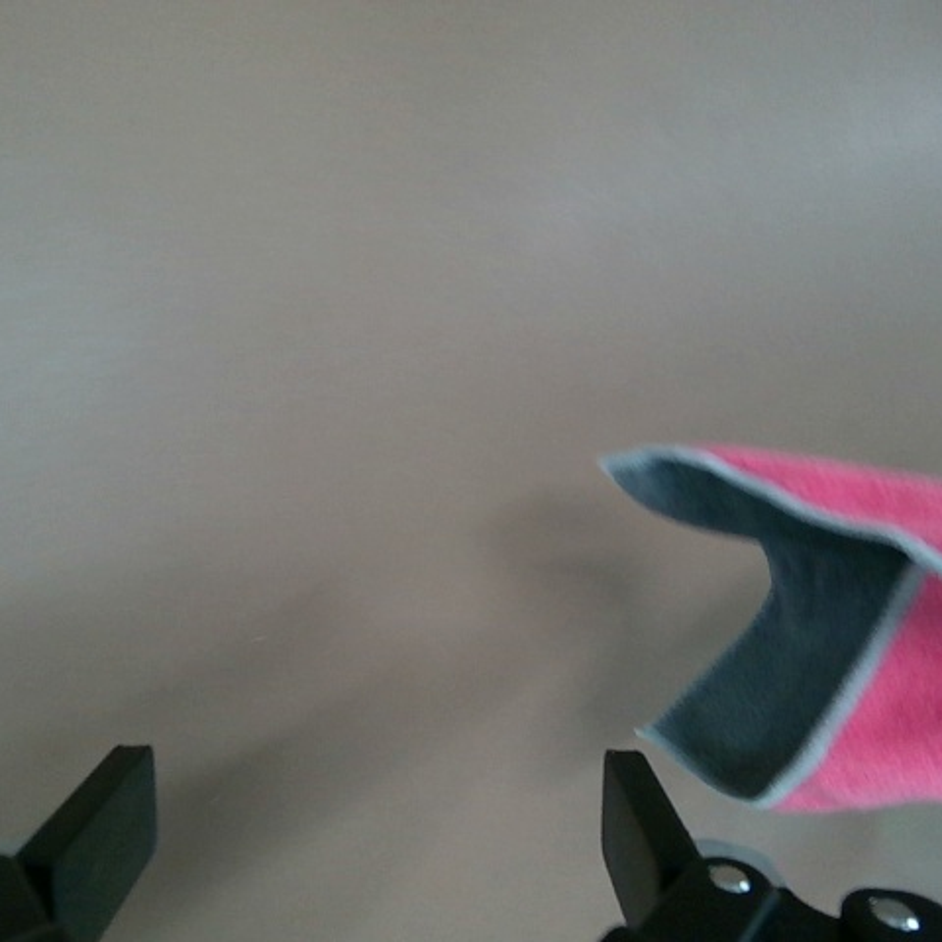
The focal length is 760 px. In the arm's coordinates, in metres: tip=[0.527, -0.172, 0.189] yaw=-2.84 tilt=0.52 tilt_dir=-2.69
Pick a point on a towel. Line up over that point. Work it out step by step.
Towel: at (897, 660)
Going straight down, the gripper lands at: (185, 618)
Error right in the picture ≈ 0.247 m
Error up in the picture ≈ -0.017 m
Picture right, in the arm's axes = (cos(yaw), sin(yaw)) = (cos(-2.84), sin(-2.84)) = (-0.955, -0.297)
Picture up, in the arm's axes = (-sin(yaw), cos(yaw)) = (0.297, -0.955)
Move = error right × picture right + error up × picture up = 0.247 × (-0.955, -0.297) + (-0.017) × (0.297, -0.955) = (-0.241, -0.057) m
Target = tip + move = (0.527, -0.172) + (-0.241, -0.057) = (0.286, -0.229) m
Distance to move = √((-0.241)² + (-0.057)²) = 0.248 m
Already lined up (within 0.02 m)? 0.248 ≥ 0.02, so no
